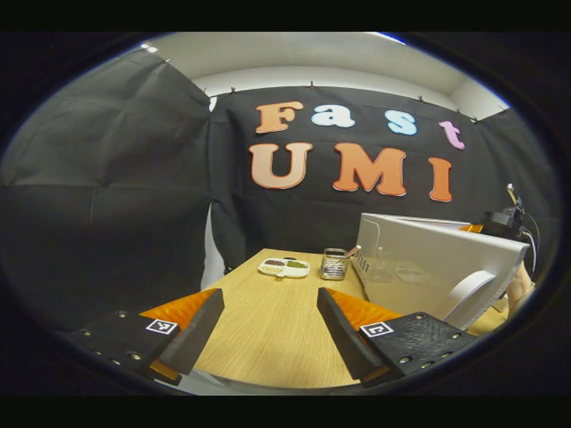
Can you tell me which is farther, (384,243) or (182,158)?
(182,158)

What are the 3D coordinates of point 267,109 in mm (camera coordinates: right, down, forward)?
(-94, -748, 1032)

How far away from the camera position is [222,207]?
1.083m

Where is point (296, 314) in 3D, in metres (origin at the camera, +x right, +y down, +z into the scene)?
(0.028, 0.242, 0.355)

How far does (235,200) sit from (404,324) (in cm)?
110.0

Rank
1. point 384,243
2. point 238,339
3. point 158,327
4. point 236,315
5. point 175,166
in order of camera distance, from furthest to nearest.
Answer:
point 175,166 → point 384,243 → point 236,315 → point 238,339 → point 158,327

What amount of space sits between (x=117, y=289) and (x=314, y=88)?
1639mm

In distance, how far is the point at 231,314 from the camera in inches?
12.62

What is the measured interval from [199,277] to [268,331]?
90.3 centimetres

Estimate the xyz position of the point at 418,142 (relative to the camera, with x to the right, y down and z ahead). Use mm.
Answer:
(792, -470, 845)

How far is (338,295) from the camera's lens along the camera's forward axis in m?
0.137

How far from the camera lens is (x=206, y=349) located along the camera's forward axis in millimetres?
205

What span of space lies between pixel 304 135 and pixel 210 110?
77.4 cm

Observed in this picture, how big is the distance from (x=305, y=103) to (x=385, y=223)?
984 mm

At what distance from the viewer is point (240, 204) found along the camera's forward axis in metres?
1.074

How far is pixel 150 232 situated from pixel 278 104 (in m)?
1.095

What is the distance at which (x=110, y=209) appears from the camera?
19.03 inches

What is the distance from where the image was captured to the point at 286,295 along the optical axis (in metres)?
0.438

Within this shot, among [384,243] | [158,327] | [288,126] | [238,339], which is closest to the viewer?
[158,327]

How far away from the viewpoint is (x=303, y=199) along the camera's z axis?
3.161 ft

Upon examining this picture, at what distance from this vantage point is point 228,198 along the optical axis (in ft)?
3.598

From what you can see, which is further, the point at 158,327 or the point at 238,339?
the point at 238,339

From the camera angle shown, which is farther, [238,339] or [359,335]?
[238,339]
